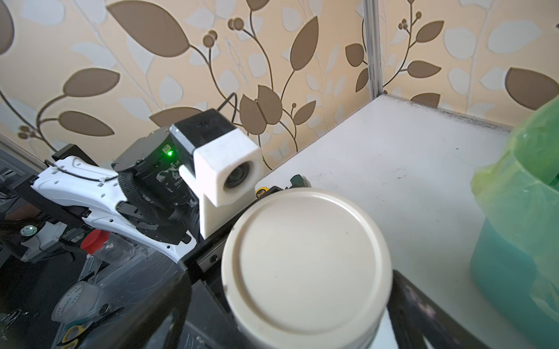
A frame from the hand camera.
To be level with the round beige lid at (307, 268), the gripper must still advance 0.8 cm.
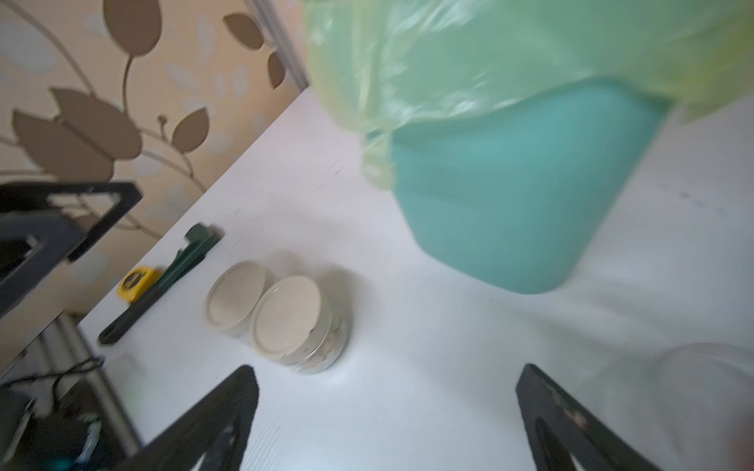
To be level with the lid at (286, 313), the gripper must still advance 14.5 cm.
